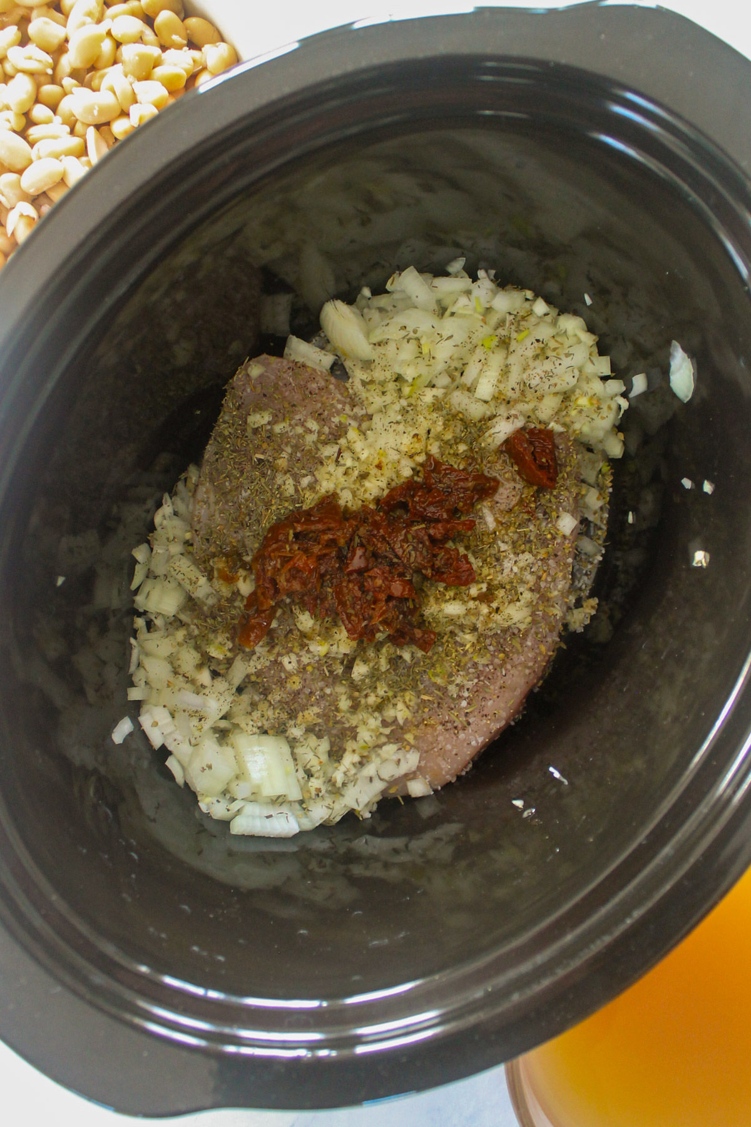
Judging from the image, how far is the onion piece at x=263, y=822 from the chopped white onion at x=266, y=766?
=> Approx. 1.8 cm.
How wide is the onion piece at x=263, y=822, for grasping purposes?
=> Approx. 1.1 cm.
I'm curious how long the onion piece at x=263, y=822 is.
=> Approx. 2.1 cm.
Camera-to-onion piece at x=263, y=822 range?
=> Approx. 26.6 cm.
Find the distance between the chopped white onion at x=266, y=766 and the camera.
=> Approx. 26.7 cm.
